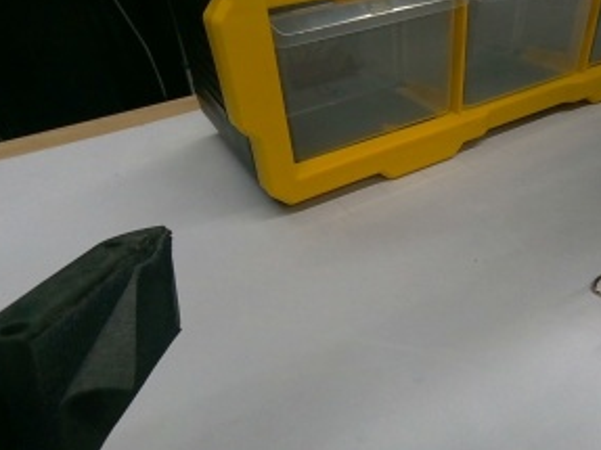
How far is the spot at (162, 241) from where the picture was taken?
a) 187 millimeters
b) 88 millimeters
b
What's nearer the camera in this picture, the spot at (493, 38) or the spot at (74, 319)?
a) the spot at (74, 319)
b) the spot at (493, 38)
a
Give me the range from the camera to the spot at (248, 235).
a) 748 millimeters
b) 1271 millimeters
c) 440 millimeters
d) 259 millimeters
d
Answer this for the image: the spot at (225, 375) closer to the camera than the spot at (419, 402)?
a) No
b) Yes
a
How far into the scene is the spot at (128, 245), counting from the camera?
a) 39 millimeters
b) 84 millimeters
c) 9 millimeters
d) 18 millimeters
b
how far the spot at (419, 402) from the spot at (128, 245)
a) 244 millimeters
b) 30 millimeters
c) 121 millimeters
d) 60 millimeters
c
